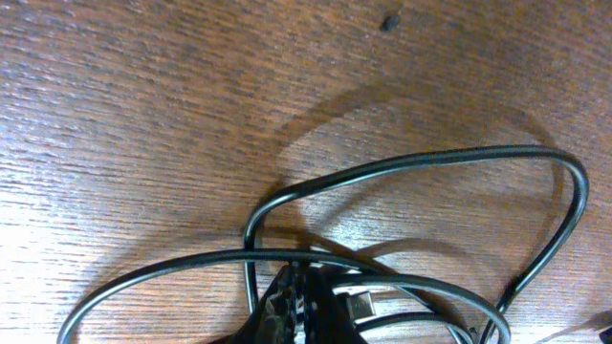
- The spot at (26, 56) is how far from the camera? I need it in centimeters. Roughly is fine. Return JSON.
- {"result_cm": 6}
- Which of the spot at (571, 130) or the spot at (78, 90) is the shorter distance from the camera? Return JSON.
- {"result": "spot at (78, 90)"}
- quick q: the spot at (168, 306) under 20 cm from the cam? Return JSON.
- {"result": true}
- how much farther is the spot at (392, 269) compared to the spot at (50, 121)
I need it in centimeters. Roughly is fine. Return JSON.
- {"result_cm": 4}
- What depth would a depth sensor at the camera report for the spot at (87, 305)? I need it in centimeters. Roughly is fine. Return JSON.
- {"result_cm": 9}
